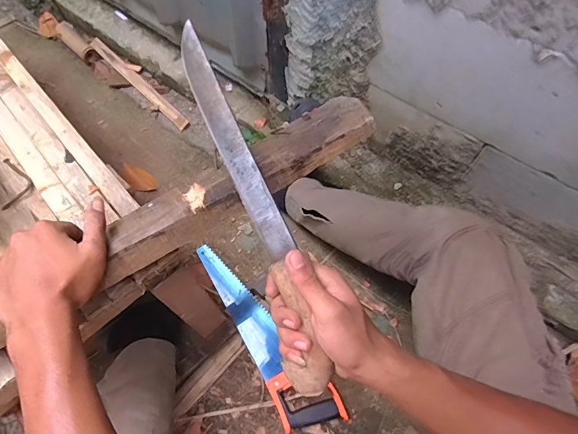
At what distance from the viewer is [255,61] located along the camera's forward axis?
0.925 metres

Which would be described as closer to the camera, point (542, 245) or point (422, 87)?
point (422, 87)

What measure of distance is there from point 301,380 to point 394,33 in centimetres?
57.2

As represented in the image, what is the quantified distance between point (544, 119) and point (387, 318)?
1.487 feet

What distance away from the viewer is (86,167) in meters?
0.488

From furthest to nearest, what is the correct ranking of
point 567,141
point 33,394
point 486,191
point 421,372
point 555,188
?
point 486,191
point 555,188
point 567,141
point 421,372
point 33,394

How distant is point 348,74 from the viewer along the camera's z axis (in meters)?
0.786

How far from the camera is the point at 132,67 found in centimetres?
116.2

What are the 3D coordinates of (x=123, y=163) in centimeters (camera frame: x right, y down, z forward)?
(-44.2, -14.2, 100.8)

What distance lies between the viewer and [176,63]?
1.091 m

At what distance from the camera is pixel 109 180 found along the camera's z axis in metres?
0.478

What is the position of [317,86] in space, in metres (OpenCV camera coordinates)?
(0.058, -0.283, 0.858)

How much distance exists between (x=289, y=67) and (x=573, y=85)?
0.518 meters

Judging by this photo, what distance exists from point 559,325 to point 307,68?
0.730 meters

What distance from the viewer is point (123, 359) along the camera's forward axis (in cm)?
67.1

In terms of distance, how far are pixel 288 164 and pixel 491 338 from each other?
33.4 centimetres

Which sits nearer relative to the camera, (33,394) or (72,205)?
(33,394)

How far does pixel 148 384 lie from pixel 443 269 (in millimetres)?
481

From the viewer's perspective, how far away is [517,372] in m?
0.483

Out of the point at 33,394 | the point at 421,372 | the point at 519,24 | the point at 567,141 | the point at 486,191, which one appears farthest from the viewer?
the point at 486,191

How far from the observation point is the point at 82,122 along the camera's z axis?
3.472 ft

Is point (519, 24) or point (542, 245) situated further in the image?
point (542, 245)

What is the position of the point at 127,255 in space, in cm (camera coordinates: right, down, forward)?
(-16.3, 3.8, 37.7)
